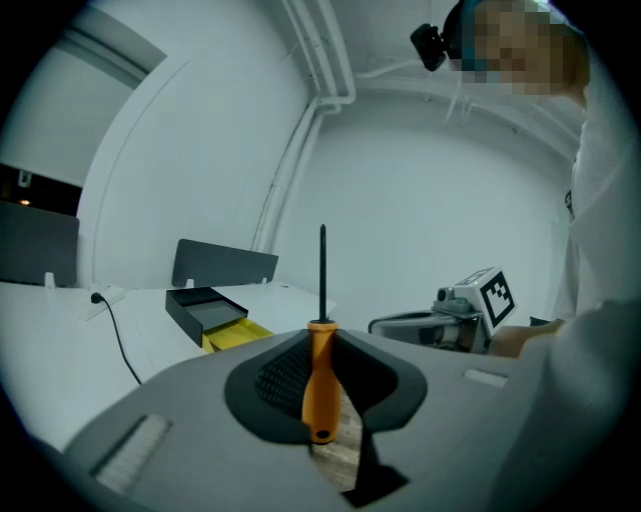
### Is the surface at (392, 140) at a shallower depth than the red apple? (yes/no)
I don't see a red apple.

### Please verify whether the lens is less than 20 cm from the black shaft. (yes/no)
yes

